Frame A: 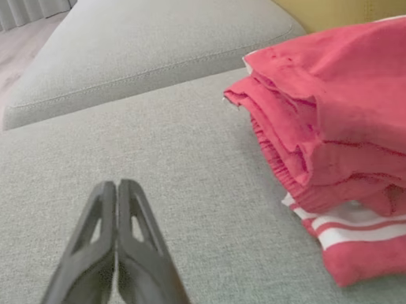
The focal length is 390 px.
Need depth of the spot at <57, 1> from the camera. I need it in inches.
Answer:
137.2 inches.
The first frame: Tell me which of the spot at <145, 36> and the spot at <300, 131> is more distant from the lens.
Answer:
The spot at <145, 36>.
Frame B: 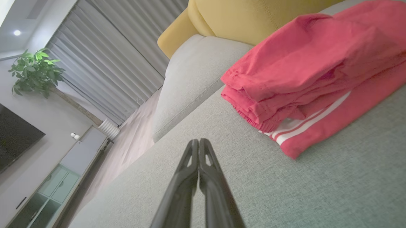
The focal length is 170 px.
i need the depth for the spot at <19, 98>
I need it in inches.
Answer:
98.5 inches.
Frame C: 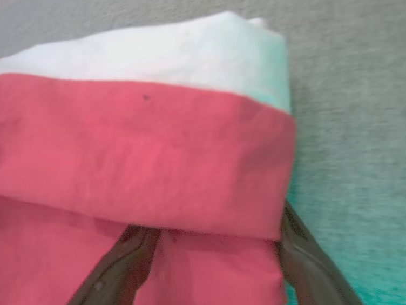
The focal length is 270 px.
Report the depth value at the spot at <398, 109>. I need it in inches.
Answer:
3.3 inches.
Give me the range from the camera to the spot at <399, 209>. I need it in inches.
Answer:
3.0 inches.
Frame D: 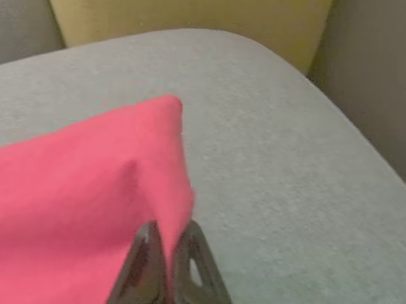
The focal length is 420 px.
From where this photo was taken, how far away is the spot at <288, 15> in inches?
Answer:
18.9 inches.
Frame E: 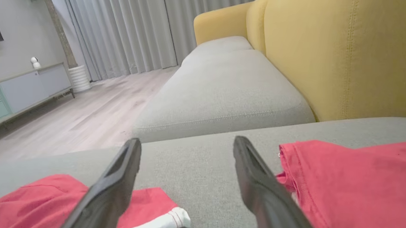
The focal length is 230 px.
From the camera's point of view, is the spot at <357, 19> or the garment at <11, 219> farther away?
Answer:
The spot at <357, 19>.
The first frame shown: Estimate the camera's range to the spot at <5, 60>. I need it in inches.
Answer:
96.3 inches.
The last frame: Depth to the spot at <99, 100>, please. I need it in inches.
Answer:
104.0 inches.
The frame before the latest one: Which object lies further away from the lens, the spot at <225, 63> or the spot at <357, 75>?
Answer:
The spot at <357, 75>.
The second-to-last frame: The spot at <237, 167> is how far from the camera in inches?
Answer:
9.5 inches.
